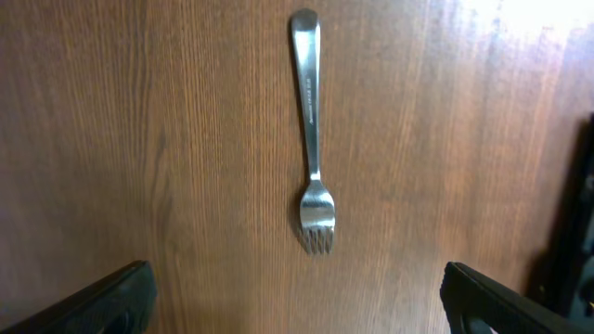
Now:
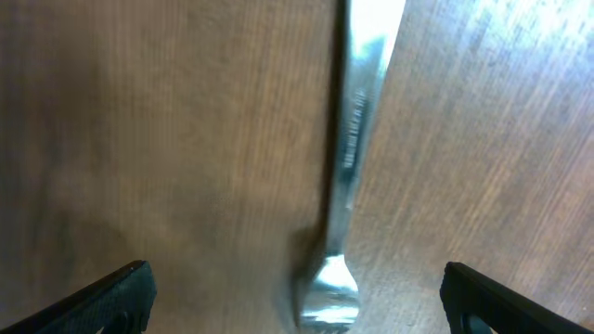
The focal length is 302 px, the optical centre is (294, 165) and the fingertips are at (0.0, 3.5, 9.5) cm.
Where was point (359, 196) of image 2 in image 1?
[324, 141]
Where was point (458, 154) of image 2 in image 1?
[377, 108]
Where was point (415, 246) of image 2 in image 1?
[368, 171]
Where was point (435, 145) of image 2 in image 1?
[361, 105]
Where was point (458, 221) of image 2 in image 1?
[390, 151]
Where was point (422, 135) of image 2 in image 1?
[352, 101]
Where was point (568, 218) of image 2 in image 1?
[464, 140]
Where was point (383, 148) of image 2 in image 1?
[331, 111]
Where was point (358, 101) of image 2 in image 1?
[308, 85]
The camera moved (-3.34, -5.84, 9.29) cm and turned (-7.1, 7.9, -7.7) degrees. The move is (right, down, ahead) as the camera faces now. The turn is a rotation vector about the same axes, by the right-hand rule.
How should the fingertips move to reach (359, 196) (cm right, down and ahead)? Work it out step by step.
Same point in image 1: (324, 141)
Lens distortion: small
Corrected for the turn = (324, 141) rotated by (7.1, -7.9, 7.7) degrees = (288, 105)
Shift in y = 105 − 196 = -91 px
Pixels from centre = 105 − 165 = -60 px
Depth = (focal length × move down − pixels from centre × move ahead) ÷ shift = (302 × (-5.84) − (-60) × 9.29) ÷ (-91) = (-1763.68 − (-557.4)) ÷ (-91) = -1206.28 ÷ (-91) = 13.3 cm
Right of the camera = (x − centre x) × depth ÷ focal length = (359 − 294) × 13.3 ÷ 302 = 2.9 cm
Down from the camera = (y − centre y) × depth ÷ focal length = (196 − 165) × 13.3 ÷ 302 = 1.4 cm
Offset = (right, down, depth) − fingertips = (2.9, 1.4, 13.3) − (0.0, 3.5, 9.5) = (2.9, -2.1, 3.8) cm
Would closing now pinch that exact spot? no
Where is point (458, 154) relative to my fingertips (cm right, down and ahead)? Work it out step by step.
Same point in image 1: (377, 108)
Lens distortion: small
Corrected for the turn = (377, 108) rotated by (7.1, -7.9, 7.7) degrees = (345, 80)
Shift in x = 345 − 458 = -113 px
Pixels from centre = 345 − 294 = 51 px
Depth = (focal length × move right − pixels from centre × move ahead) ÷ shift = (302 × (-3.34) − 51 × 9.29) ÷ (-113) = (-1008.68 − 473.79) ÷ (-113) = -1482.47 ÷ (-113) = 13.1 cm
Right of the camera = (x − centre x) × depth ÷ focal length = (458 − 294) × 13.1 ÷ 302 = 7.1 cm
Down from the camera = (y − centre y) × depth ÷ focal length = (154 − 165) × 13.1 ÷ 302 = -0.5 cm
Offset = (right, down, depth) − fingertips = (7.1, -0.5, 13.1) − (0.0, 3.5, 9.5) = (7.1, -4.0, 3.6) cm
Would closing now pinch that exact spot? no
